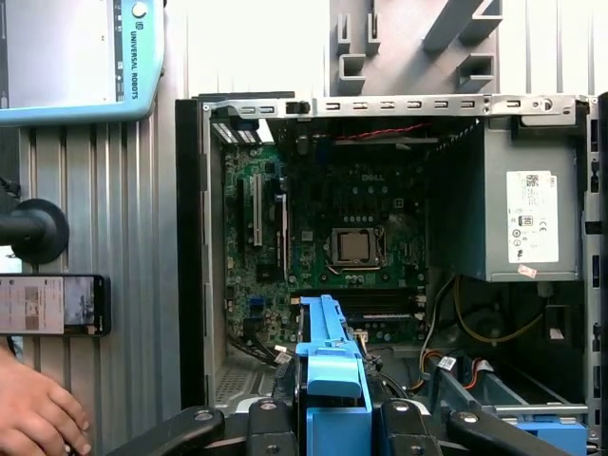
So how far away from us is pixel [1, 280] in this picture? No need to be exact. Approximately 47 centimeters.
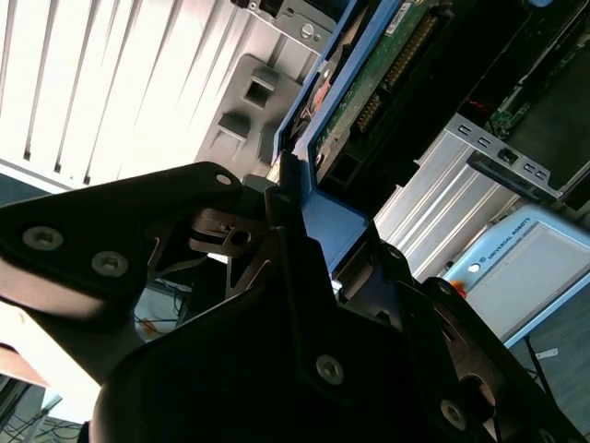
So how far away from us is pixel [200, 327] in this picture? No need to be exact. Approximately 7 centimeters.
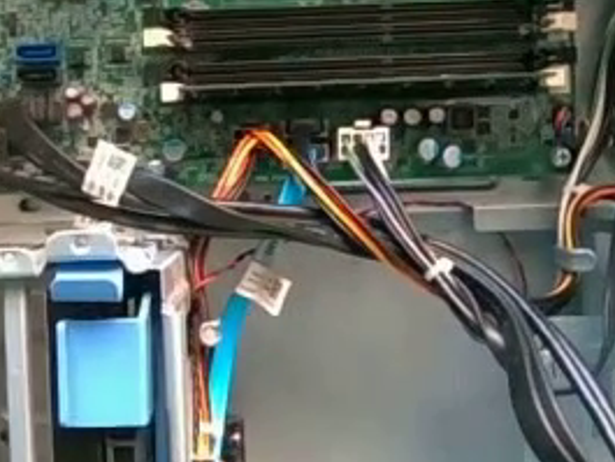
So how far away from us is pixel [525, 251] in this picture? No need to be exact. Approximately 38 centimeters.
